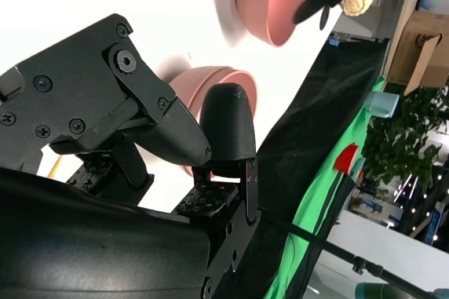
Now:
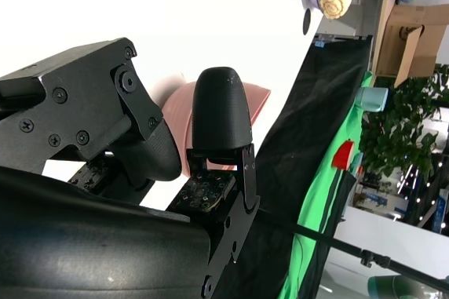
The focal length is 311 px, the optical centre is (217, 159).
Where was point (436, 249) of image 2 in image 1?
[426, 261]
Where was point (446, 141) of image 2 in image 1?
[448, 155]
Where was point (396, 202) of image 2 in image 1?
[391, 210]
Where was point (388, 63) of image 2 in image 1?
[400, 70]
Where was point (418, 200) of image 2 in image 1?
[413, 210]
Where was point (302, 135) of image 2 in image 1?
[307, 134]
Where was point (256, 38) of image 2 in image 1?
hidden
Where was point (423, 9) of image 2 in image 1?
[443, 17]
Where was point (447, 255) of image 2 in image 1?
[437, 268]
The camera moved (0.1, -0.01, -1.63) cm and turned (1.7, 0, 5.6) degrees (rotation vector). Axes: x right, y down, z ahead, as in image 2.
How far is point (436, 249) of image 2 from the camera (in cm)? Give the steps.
In image 1: (426, 261)
Lens distortion: small
Without the rotation = (426, 261) rotated by (-1.7, 0, -5.6) degrees = (437, 250)
Disparity in x = 437 - 436 = 1 px, too small to triangulate
Depth ≈ 147.4 cm
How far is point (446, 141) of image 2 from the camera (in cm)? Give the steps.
In image 1: (448, 155)
Lens distortion: small
Without the rotation = (448, 155) rotated by (-1.7, 0, -5.6) degrees = (447, 142)
Disparity in x = 447 - 446 = 1 px, too small to triangulate
Depth ≈ 371.5 cm
